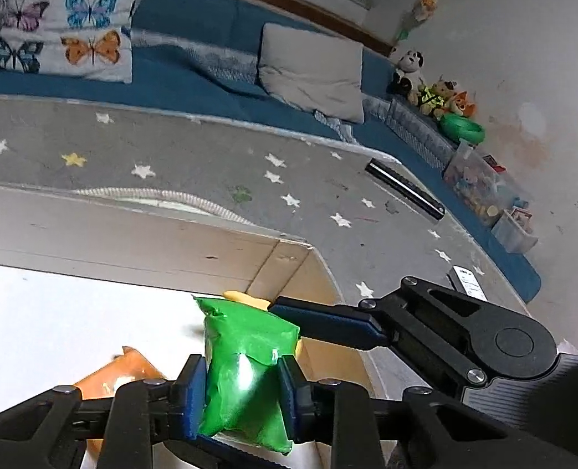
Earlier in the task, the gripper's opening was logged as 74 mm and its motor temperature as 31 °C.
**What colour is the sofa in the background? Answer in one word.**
Blue

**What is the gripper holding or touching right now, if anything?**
It appears to be holding a shiny green packet between its black fingers.

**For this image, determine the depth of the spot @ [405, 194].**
Close to 701 millimeters.

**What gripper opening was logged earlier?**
The logged gripper opening was 74 mm.

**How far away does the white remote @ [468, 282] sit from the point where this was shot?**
Its depth is about 536 millimeters.

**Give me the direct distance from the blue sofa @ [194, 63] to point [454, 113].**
About 1481 millimeters, straight-line.

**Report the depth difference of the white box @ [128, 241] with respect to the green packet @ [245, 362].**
117 millimeters.

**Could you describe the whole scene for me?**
A black gripper is working over an open, pale-walled box with a few colourful items inside. The box sits on a grey surface patterned with stars, where a long black object is also lying. Behind it are a sofa with cushions, some soft toys and clear plastic containers.

